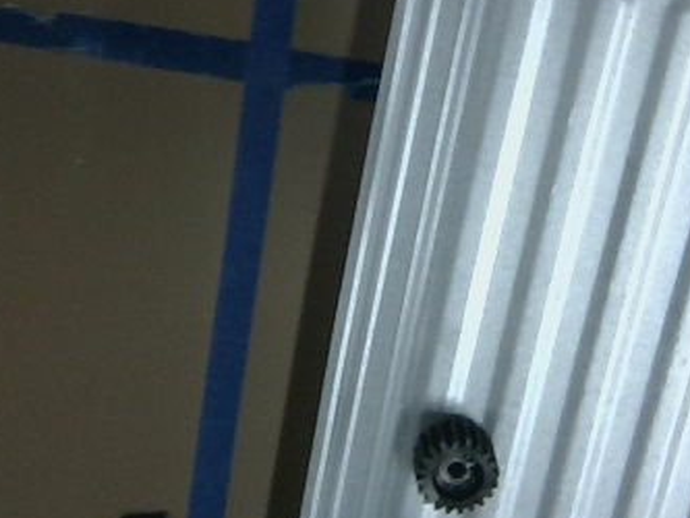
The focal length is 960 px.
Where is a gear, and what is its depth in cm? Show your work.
Position in the image: (454, 452)
Edges: (441, 416), (468, 510)
Apparent size = √((468 − 441)² + (510 − 416)²) = 98 px
Real size ≈ 2.4 cm
Distance from the camera = focal length × real size ÷ apparent size = 960 × 2.4 ÷ 98 = 23.5 cm
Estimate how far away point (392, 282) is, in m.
0.243
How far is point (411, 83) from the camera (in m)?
0.230
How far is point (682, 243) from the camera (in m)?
0.241
